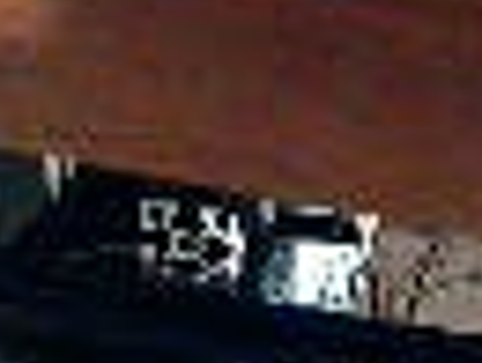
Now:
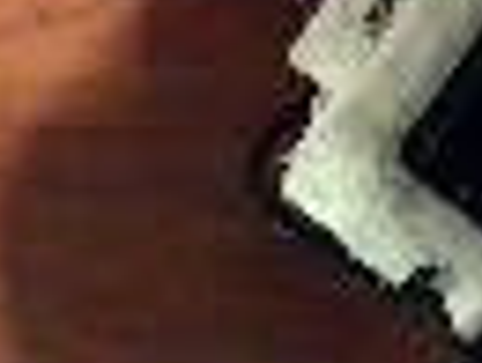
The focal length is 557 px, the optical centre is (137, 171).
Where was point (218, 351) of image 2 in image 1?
[175, 34]
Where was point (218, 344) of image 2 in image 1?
[175, 25]
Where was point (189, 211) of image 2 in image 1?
out of view
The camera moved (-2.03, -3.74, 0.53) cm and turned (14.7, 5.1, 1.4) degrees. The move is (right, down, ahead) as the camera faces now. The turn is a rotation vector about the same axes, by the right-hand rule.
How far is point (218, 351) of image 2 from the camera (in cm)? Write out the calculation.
Match in image 1: (175, 34)
Lens distortion: too large to triangulate
Depth by eye ≈ 11.5 cm
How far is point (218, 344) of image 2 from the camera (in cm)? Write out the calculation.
Match in image 1: (175, 25)
Lens distortion: too large to triangulate
Depth by eye ≈ 11.5 cm
